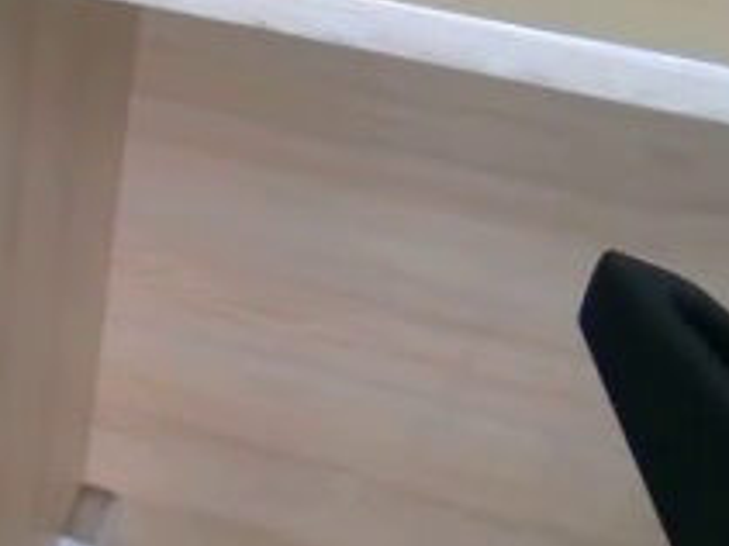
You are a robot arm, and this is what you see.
How far does the camera sit from the surface at (209, 323)? Report lengths in m.
=> 1.043
I'm trying to figure out if the surface at (392, 74) or the surface at (250, 509) is closer to the camera. Which?
=> surface at (392, 74)
I'd like the distance from the camera to the surface at (91, 302). Report lengths in m.
=> 0.983
what's the real distance the surface at (385, 516) to the surface at (250, 509)
Report lengths in m.
=> 0.135
What distance is there between the surface at (302, 330) and the surface at (392, 74)? Report lengths in m.
=> 0.253
The surface at (385, 516) is how far from the camera? Report lengths in m.
=> 1.141
Distance of the surface at (209, 323) relative to the surface at (399, 444)? Report lengths in m.
=> 0.214
